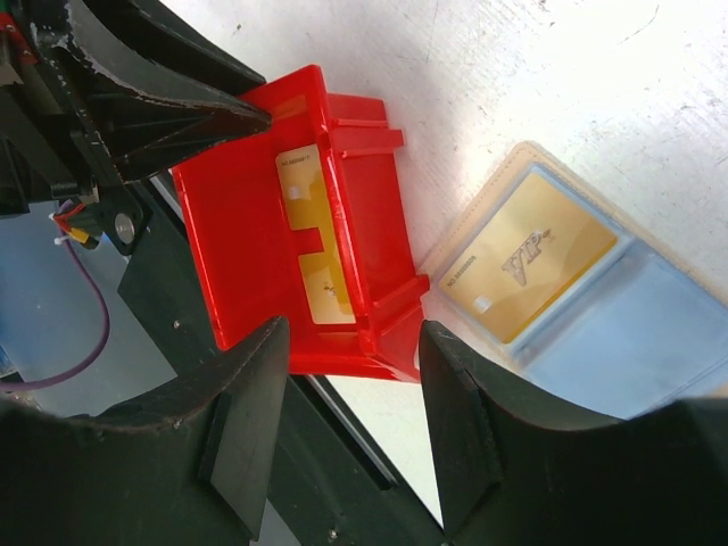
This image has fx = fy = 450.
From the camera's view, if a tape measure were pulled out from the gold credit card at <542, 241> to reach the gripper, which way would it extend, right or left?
left
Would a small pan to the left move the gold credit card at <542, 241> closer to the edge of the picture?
yes
